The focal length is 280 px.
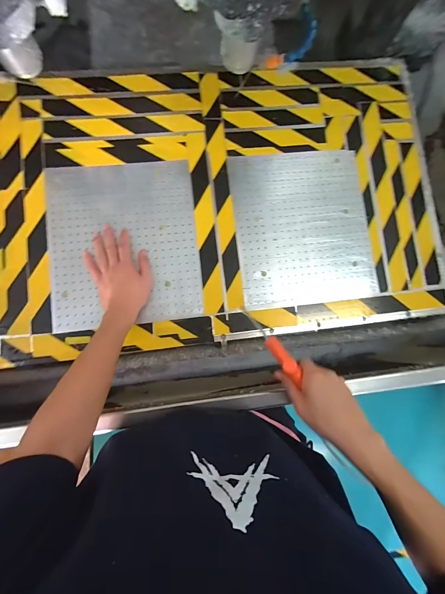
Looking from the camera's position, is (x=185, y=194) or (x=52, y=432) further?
(x=185, y=194)

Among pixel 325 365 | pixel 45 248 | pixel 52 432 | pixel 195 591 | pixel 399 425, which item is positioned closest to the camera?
pixel 52 432

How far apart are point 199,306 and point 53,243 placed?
1.026ft

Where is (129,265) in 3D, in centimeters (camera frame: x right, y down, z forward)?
(-17.4, -5.9, 52.9)

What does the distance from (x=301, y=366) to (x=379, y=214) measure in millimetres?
414

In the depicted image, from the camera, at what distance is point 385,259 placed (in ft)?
1.985

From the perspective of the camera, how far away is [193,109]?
0.608 meters

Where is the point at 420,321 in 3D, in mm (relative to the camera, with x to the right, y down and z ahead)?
(432, 54, 615)

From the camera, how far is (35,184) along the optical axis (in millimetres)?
561

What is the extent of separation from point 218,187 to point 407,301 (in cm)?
46.6

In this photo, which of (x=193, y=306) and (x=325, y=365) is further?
(x=325, y=365)

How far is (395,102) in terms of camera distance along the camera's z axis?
0.640 m

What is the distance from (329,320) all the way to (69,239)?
54.7 centimetres

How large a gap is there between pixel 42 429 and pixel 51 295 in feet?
0.922

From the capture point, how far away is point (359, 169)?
0.629 metres

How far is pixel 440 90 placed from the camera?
821 mm

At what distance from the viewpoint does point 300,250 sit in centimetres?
59.2

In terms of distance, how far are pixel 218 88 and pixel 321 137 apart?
0.249 meters

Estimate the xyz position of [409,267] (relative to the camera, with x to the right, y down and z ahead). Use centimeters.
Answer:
(40.3, -6.4, 60.7)

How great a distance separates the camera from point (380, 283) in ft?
1.978

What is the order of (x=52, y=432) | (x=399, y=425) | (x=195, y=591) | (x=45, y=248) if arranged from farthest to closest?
(x=399, y=425)
(x=45, y=248)
(x=195, y=591)
(x=52, y=432)

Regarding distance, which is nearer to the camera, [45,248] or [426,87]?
[45,248]

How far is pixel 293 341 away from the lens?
1.957 ft
